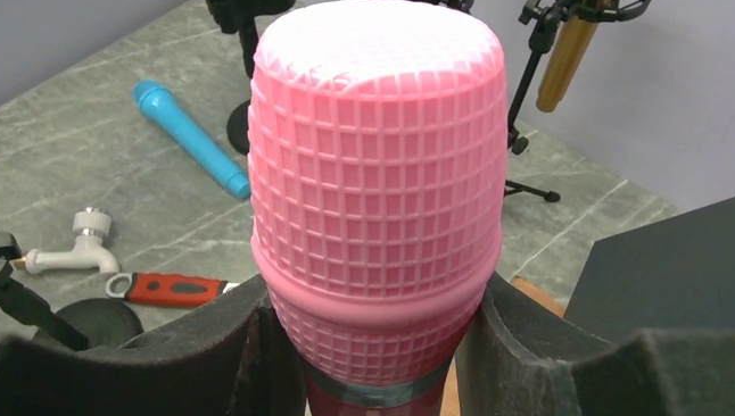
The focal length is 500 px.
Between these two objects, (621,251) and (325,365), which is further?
(621,251)

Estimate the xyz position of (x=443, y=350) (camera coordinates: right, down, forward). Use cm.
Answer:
(1.4, 2.7, 9.2)

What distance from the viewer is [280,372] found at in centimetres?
10.4

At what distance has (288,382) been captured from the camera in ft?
0.358

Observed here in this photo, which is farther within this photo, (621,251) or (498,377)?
(621,251)

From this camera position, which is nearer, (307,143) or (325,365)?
(307,143)

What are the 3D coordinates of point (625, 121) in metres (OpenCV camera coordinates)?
(0.351, -0.118, 0.640)

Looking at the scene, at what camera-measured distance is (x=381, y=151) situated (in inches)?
2.50

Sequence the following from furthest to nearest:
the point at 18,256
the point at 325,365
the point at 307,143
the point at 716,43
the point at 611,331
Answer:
the point at 716,43 → the point at 611,331 → the point at 18,256 → the point at 325,365 → the point at 307,143

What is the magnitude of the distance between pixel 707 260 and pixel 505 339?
17.72 inches

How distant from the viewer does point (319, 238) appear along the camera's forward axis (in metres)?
0.073

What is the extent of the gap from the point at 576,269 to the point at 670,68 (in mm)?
271

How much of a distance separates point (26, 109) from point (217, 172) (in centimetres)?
32.0

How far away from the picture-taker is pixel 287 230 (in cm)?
7.5

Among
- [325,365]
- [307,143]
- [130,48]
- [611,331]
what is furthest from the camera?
[130,48]

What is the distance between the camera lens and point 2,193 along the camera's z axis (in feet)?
2.148

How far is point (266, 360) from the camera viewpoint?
9.4 centimetres

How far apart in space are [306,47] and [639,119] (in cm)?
68.0

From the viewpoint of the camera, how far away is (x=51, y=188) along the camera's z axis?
0.663 m

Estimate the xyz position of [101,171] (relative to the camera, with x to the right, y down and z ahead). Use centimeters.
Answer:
(-35.1, -5.0, 67.8)

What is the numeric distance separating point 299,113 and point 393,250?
0.077ft

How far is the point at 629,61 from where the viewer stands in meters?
0.584

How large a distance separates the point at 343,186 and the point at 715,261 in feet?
1.527
